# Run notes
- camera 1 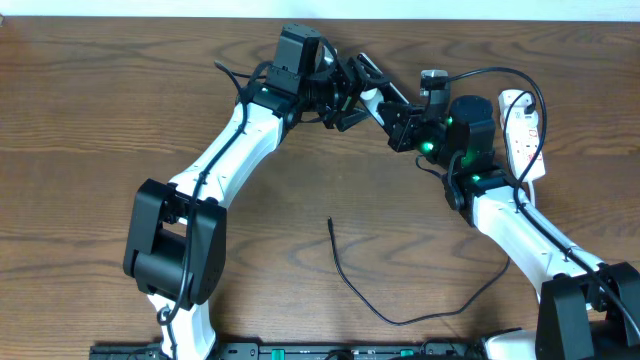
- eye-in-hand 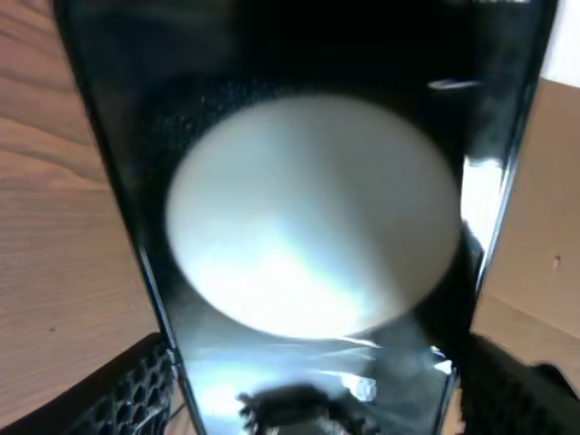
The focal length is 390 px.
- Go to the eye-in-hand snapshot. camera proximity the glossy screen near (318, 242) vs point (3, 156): the glossy screen near (318, 242)
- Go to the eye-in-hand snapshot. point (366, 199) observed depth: 8 centimeters
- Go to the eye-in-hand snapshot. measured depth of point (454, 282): 8 centimeters
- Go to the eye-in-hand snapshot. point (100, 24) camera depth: 7 centimeters
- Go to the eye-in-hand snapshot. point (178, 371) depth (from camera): 10 centimeters
